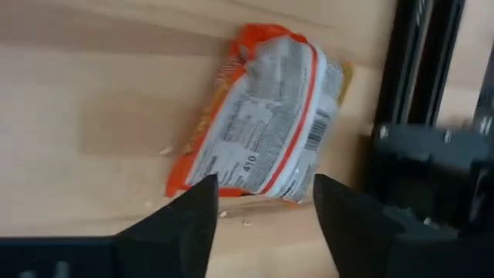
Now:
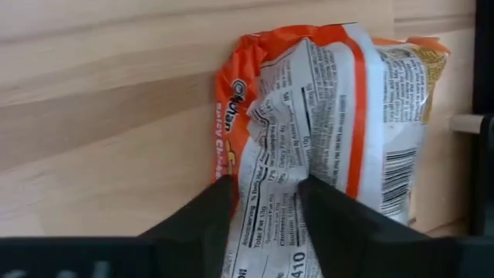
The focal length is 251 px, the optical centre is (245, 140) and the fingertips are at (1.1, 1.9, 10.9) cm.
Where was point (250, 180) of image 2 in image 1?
[236, 99]
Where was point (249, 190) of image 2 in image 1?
[234, 104]
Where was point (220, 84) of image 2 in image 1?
[232, 46]
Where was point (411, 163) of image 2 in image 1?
[326, 123]
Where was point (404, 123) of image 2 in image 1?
[330, 97]
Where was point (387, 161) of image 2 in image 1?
[317, 114]
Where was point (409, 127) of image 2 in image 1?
[331, 100]
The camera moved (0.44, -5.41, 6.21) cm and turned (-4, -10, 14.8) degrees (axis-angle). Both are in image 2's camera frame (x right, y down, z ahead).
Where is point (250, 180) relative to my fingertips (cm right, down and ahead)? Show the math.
Match in image 1: (236, 99)
Lens distortion: small
Without the rotation = (236, 99) rotated by (4, 10, -14.8) degrees = (267, 79)
Shift in y = 79 - 180 = -101 px
Pixels from centre = 79 - 140 = -61 px
Depth = (focal length * move down - pixels from centre * move ahead) / shift = (251 * (-5.41) - (-61) * 6.21) / (-101) = (-1357.91 - (-378.81)) / (-101) = -979.1 / (-101) = 9.7 cm
Right of the camera = (x - centre x) * depth / focal length = (250 - 245) * 9.7 / 251 = 0.2 cm
Down from the camera = (y - centre y) * depth / focal length = (180 - 140) * 9.7 / 251 = 1.5 cm
From the fingertips = (right, down, depth) - fingertips = (0.2, 1.5, 9.7) - (1.1, 1.9, 10.9) = (-0.9, -0.4, -1.2) cm
Between the fingers? yes
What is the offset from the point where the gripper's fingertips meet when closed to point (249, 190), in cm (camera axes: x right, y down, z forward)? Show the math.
Match in image 1: (234, 104)
Lens distortion: small
Without the rotation = (234, 104) rotated by (4, 10, -14.8) degrees = (266, 84)
Shift in y = 84 - 190 = -106 px
Pixels from centre = 84 - 140 = -56 px
Depth = (focal length * move down - pixels from centre * move ahead) / shift = (251 * (-5.41) - (-56) * 6.21) / (-106) = (-1357.91 - (-347.76)) / (-106) = -1010.15 / (-106) = 9.5 cm
Right of the camera = (x - centre x) * depth / focal length = (249 - 245) * 9.5 / 251 = 0.2 cm
Down from the camera = (y - centre y) * depth / focal length = (190 - 140) * 9.5 / 251 = 1.9 cm
From the fingertips = (right, down, depth) - fingertips = (0.2, 1.9, 9.5) - (1.1, 1.9, 10.9) = (-0.9, 0.0, -1.4) cm
Between the fingers? yes
